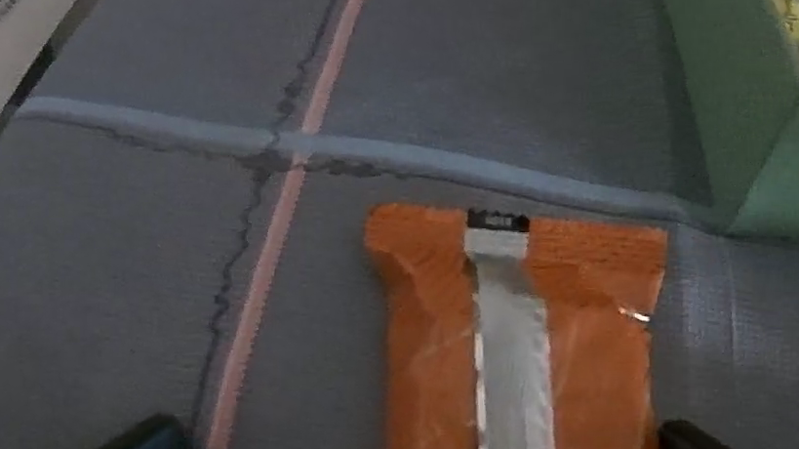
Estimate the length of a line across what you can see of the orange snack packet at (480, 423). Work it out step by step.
Physical span ≈ 5.2 cm
Endpoints: (386, 424), (654, 422)
Apparent span = √((654 − 386)² + (424 − 422)²) = 268 px
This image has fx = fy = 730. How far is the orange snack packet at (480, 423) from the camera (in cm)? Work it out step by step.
Distance from the camera = focal length × physical span ÷ apparent span = 730 × 5.2 ÷ 268 = 14.2 cm
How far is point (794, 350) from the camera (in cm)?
16.9
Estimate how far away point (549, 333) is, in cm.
14.1
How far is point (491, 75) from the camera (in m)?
0.22
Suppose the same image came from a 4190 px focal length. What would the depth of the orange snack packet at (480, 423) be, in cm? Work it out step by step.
Distance from the camera = focal length × physical span ÷ apparent span = 4190 × 5.2 ÷ 268 = 81.3 cm
